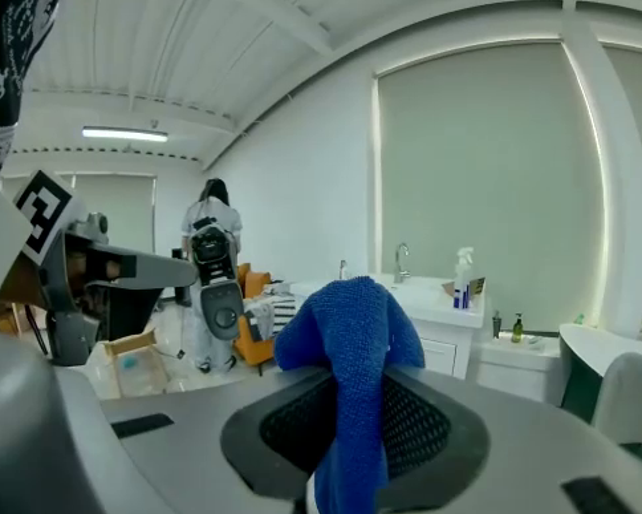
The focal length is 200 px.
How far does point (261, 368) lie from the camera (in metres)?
1.52

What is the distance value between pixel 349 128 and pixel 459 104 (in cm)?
86.2

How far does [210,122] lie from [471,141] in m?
3.19

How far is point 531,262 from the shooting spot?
0.78m

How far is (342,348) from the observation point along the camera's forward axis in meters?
0.08

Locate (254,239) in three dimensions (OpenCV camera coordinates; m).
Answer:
(-0.880, -0.224, 2.626)

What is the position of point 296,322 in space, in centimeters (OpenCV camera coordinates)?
(-1.4, 3.5, 10.6)

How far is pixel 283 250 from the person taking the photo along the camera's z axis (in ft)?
7.10

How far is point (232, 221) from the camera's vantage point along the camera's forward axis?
1541 mm

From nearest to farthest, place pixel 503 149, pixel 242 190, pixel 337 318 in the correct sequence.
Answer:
pixel 337 318 → pixel 503 149 → pixel 242 190

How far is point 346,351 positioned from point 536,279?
4.658 ft

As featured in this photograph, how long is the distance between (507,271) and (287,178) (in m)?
2.10

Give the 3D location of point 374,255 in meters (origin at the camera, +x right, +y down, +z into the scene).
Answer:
(0.405, -0.010, 1.477)

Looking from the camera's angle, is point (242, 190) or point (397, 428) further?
point (242, 190)

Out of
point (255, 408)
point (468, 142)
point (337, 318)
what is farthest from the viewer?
point (468, 142)

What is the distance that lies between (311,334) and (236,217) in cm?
167.1

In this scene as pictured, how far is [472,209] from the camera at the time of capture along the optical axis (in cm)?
101.3

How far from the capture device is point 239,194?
9.619 feet

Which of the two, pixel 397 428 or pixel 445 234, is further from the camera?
pixel 445 234

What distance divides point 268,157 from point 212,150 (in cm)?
206.9

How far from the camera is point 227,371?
1.59m

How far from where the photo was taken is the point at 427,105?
113.3cm

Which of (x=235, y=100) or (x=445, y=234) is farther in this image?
(x=235, y=100)
